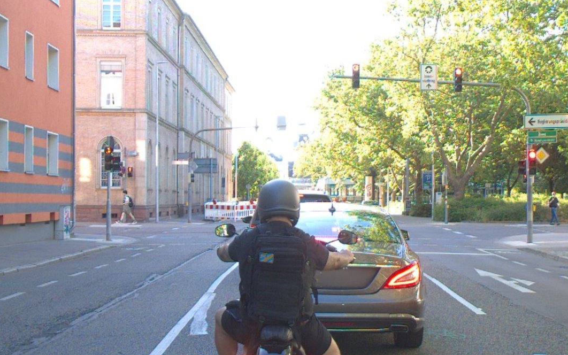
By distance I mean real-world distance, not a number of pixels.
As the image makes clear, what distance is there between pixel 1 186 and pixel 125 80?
82.5ft

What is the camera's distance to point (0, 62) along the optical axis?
24.9m

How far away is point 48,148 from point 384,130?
44.5m

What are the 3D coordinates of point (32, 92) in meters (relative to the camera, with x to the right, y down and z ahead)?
(-7.70, -2.49, 26.90)

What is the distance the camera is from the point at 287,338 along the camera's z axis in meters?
4.65

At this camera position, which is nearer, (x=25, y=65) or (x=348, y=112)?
(x=25, y=65)

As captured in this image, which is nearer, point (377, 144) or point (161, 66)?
point (161, 66)

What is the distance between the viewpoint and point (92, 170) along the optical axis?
1915 inches

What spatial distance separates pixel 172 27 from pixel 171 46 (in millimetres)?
1702

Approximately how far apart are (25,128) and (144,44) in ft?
75.9

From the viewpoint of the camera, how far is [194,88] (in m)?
67.9

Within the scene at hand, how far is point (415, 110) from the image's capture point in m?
57.7

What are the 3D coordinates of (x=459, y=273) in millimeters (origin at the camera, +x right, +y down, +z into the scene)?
(3656, 1899, 17798)

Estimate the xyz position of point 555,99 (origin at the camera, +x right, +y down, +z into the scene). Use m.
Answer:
(15.61, -4.29, 49.01)

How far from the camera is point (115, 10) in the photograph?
49.1 metres

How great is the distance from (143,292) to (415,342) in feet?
22.2

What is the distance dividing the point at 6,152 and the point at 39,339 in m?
16.1

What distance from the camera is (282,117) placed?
52.1 metres

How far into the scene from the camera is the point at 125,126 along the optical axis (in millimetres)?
48647

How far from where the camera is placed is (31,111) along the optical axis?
2683cm

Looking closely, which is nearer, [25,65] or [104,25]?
[25,65]

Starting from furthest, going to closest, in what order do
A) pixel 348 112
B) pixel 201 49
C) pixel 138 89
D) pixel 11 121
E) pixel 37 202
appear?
pixel 348 112
pixel 201 49
pixel 138 89
pixel 37 202
pixel 11 121

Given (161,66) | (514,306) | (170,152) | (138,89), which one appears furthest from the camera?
(170,152)
